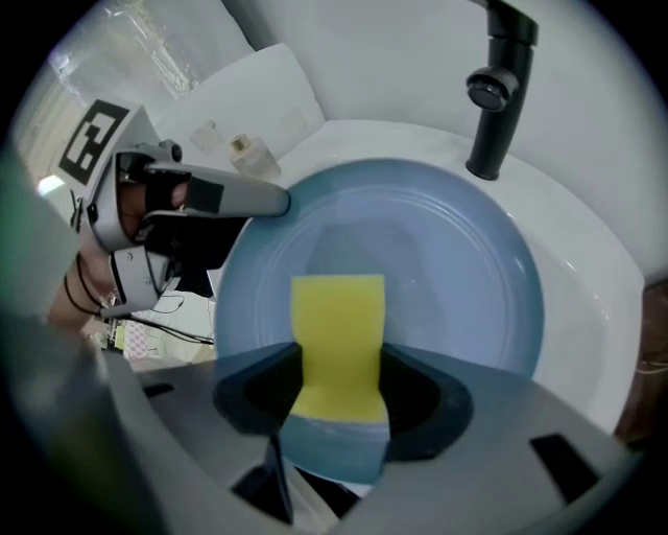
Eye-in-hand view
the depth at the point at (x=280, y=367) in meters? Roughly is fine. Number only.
0.07
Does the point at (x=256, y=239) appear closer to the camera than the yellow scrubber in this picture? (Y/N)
N
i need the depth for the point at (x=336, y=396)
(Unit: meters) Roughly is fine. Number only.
0.09
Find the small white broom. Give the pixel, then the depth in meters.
Not found
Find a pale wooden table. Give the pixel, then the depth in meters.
Not in frame
